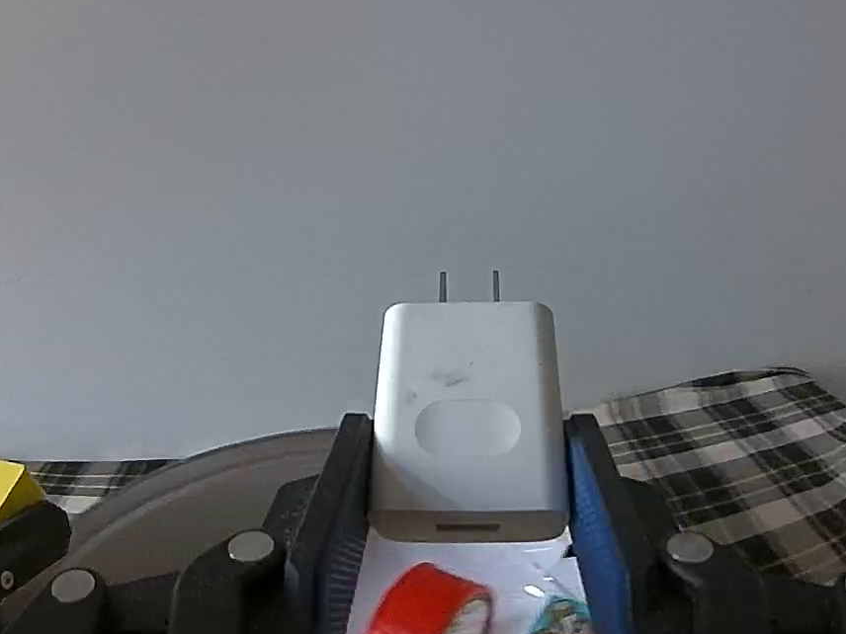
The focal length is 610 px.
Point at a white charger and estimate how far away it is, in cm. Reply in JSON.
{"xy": [470, 456], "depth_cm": 10.7}
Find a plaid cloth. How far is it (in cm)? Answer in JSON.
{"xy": [762, 460], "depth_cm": 33.5}
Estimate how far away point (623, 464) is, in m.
0.355
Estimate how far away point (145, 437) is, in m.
0.372
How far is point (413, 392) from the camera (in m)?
0.114
